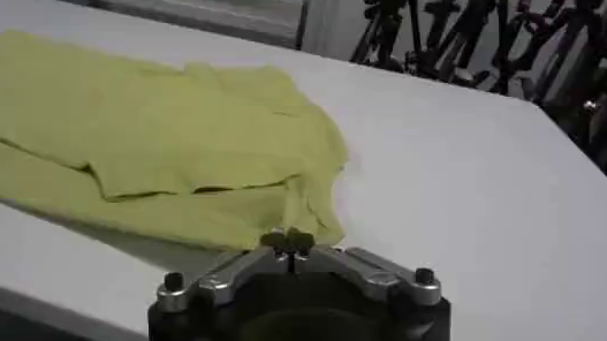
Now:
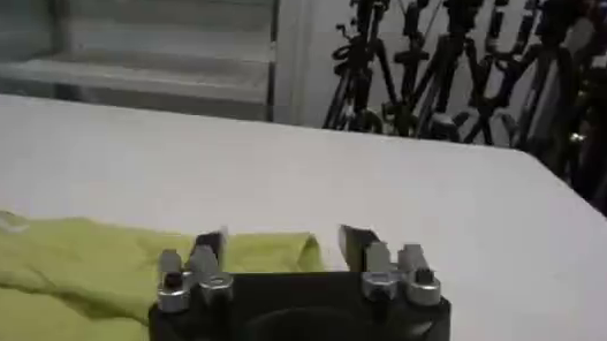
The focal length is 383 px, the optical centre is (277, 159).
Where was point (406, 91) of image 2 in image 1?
[431, 42]
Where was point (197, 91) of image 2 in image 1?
[229, 21]
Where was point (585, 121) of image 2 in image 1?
[603, 92]
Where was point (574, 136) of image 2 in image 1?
[587, 103]
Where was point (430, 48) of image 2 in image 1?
[462, 1]
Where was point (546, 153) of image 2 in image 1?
[561, 118]
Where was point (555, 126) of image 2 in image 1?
[572, 93]
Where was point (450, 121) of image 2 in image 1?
[471, 77]
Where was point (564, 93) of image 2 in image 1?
[587, 62]
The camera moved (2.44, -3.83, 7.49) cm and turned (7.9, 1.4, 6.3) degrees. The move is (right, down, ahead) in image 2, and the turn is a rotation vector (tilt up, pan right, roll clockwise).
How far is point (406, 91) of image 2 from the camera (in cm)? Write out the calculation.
Match in image 1: (431, 42)
Lens distortion: small
Without the rotation = (431, 42) rotated by (-7.9, -1.4, -6.3) degrees = (405, 84)
Shift in y = 84 - 91 = -7 px, too small to triangulate
Depth ~ 114.8 cm
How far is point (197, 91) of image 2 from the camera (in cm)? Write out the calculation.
Match in image 1: (229, 21)
Lens distortion: small
Without the rotation = (229, 21) rotated by (-7.9, -1.4, -6.3) degrees = (210, 84)
Shift in x = 210 - 197 = 13 px
Pixels from centre = 210 - 277 = -67 px
Depth = (focal length * move right - pixels from centre * move ahead) / shift = (383 * 2.44 - (-67) * 7.49) / 13 = (934.52 - (-501.83)) / 13 = 1436.35 / 13 = 110.5 cm
